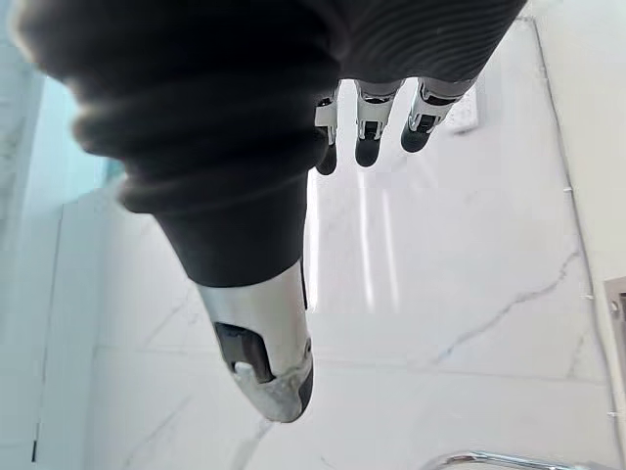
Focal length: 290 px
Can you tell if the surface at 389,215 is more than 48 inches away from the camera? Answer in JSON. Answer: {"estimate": false}
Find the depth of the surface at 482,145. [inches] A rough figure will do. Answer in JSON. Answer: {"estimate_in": 26}
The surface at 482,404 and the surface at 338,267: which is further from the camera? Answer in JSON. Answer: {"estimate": "surface at 338,267"}
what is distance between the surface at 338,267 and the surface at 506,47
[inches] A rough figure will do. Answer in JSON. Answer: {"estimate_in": 25}
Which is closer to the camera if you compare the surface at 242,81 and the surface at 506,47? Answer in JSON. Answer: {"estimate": "surface at 242,81"}
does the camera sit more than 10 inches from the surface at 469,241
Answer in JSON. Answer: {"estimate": true}
